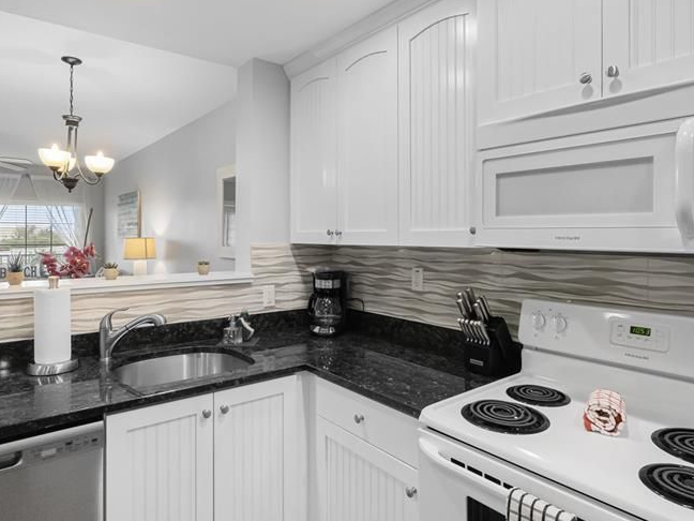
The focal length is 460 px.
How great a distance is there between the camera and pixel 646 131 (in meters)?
1.14

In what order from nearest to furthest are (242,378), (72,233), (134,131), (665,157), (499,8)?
(665,157) < (499,8) < (242,378) < (134,131) < (72,233)

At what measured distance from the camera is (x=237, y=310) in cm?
233

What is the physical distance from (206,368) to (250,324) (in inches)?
12.1

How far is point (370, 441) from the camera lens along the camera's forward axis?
163 centimetres

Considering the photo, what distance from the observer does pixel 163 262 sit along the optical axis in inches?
198

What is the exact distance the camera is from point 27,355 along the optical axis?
176 cm

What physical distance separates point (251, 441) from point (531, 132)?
145 centimetres

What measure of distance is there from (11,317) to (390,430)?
4.92 ft

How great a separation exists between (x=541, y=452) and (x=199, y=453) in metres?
1.12

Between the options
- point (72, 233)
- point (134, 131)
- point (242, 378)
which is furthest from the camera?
point (72, 233)

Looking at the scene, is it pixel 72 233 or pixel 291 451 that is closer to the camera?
pixel 291 451

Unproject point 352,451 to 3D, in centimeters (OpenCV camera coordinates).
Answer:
(1, 69, 171)

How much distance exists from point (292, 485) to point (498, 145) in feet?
4.99

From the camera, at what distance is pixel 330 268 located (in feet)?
8.38

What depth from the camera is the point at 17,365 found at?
173 centimetres

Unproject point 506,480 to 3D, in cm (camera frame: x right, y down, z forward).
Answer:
(37, 51, 114)

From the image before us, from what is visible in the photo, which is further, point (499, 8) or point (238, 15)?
point (238, 15)

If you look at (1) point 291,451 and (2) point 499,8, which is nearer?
(2) point 499,8

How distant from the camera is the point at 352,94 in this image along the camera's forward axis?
2.04 meters

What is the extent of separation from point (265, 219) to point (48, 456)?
1.40m

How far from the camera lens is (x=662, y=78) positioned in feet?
3.65

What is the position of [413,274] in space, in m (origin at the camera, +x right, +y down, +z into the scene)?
(0.30, 0.06, 2.19)
